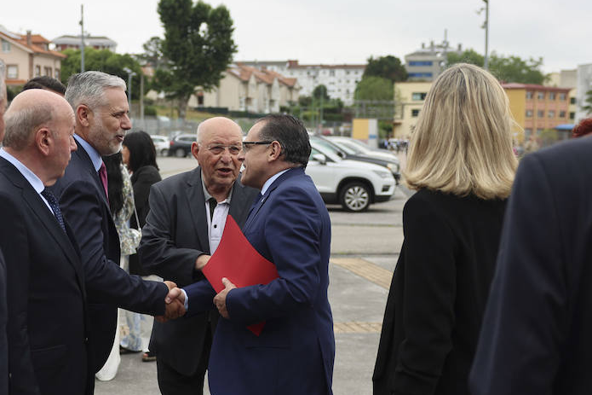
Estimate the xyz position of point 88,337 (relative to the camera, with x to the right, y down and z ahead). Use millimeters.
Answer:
(-833, 561, 3327)

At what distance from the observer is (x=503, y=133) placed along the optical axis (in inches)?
115

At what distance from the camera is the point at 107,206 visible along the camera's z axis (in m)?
3.59

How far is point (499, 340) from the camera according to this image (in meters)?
1.60

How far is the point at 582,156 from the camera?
157 cm

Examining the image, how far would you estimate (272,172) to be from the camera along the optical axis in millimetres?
3589

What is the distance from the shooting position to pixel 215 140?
13.9 ft

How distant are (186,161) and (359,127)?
53.0 ft

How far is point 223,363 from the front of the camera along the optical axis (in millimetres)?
3471

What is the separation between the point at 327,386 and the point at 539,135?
5788cm

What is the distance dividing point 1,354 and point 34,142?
1028 mm

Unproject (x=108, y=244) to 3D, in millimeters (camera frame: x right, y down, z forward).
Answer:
(-851, 213, 3781)

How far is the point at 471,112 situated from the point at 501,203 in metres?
0.32

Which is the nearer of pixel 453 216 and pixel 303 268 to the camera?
pixel 453 216

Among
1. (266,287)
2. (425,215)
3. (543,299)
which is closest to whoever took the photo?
(543,299)

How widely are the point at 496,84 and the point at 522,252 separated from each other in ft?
4.98

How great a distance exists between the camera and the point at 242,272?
11.1ft

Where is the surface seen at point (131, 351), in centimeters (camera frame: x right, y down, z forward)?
(-147, 137, 744)

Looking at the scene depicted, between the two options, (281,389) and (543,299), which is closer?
(543,299)

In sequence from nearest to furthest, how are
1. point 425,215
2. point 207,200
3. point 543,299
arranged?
point 543,299, point 425,215, point 207,200

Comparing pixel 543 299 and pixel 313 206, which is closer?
pixel 543 299

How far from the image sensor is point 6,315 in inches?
93.0

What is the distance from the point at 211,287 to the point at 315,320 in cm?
66
